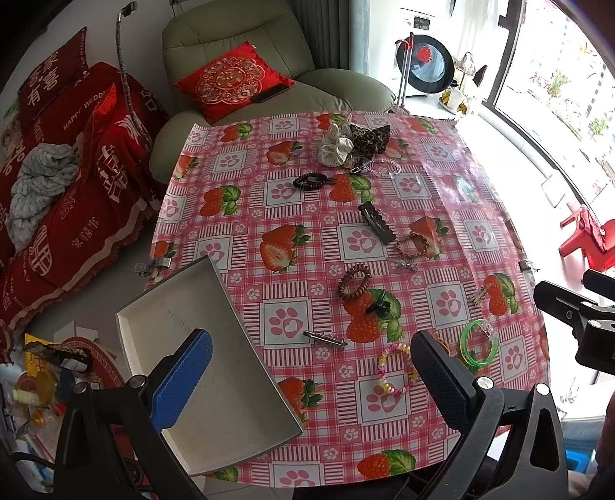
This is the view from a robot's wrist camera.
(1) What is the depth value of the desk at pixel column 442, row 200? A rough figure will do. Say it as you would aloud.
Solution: Forty-one centimetres.
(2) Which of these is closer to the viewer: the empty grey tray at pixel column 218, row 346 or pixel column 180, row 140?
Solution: The empty grey tray at pixel column 218, row 346.
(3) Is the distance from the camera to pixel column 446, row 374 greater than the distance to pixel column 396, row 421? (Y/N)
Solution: N.
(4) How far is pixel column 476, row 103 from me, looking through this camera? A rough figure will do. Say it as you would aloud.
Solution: One hundred forty-three centimetres.
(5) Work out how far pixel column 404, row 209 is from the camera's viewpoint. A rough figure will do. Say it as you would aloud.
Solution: Forty-one centimetres.
